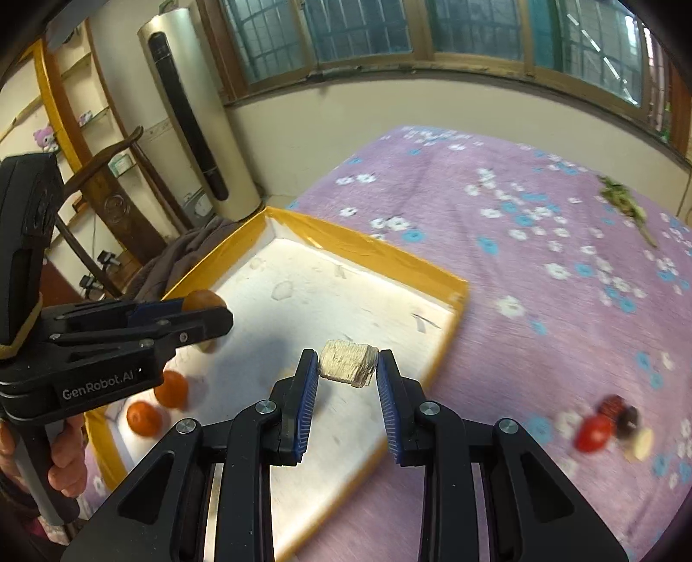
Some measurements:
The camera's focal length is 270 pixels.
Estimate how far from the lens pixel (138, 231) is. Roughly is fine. 64 centimetres
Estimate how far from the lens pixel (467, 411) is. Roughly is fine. 16 centimetres
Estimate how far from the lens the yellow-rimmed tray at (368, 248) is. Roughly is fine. 23 centimetres
